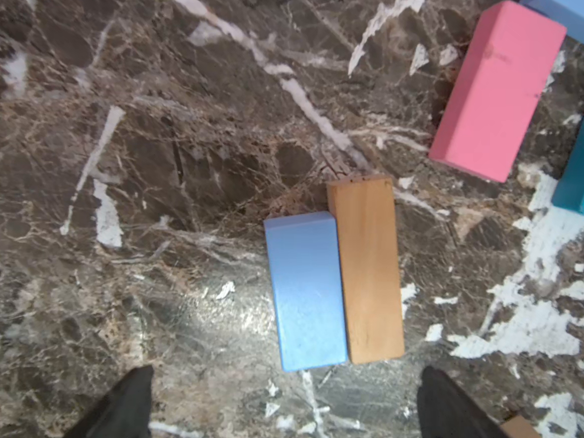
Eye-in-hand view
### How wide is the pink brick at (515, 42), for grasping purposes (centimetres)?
3.2 centimetres

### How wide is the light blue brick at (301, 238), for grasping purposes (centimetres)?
2.8 centimetres

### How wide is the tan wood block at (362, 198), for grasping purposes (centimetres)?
2.4 centimetres

